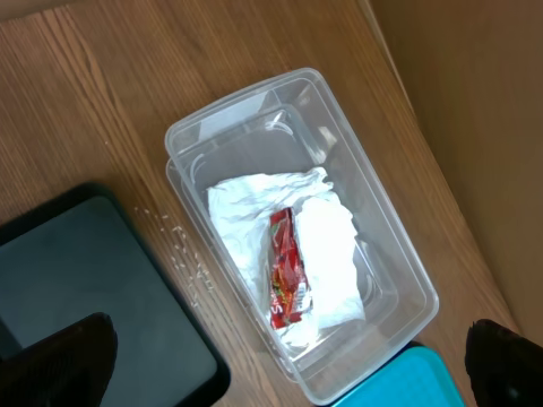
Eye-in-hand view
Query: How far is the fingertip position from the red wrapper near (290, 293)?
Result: 324 millimetres.
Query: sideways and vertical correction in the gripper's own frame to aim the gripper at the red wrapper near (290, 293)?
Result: Left: 4 millimetres and down: 199 millimetres.
